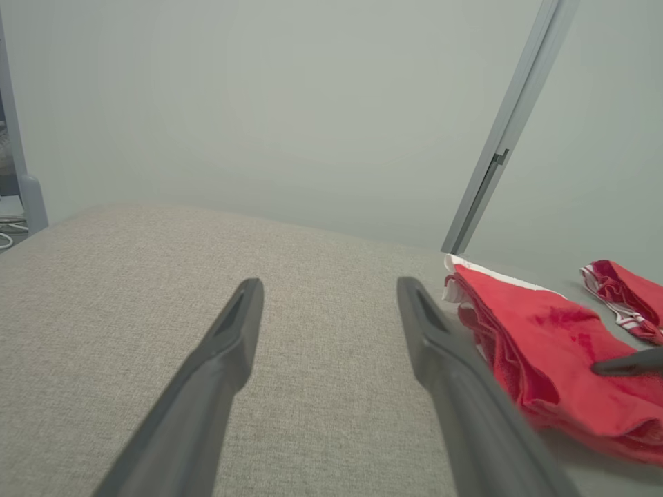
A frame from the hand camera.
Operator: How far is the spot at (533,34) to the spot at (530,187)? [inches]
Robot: About 12.4 in.
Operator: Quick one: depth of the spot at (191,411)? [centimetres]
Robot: About 6.2 cm.
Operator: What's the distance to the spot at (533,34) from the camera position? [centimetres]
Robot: Estimated at 65.7 cm.
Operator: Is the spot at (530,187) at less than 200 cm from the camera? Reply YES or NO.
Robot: YES.
